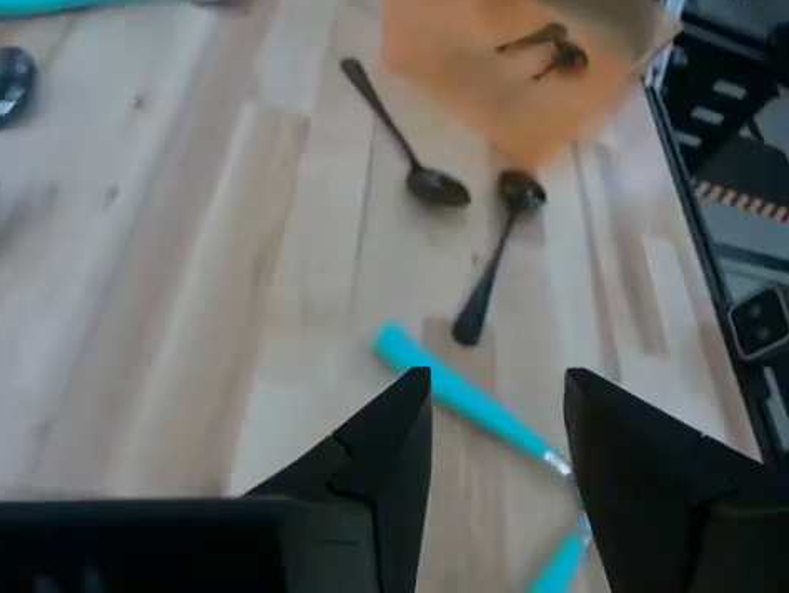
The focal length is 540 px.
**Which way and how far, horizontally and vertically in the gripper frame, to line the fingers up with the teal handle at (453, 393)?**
0.9 centimeters left, 9.0 centimeters down

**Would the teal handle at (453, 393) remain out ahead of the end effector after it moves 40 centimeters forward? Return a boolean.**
false

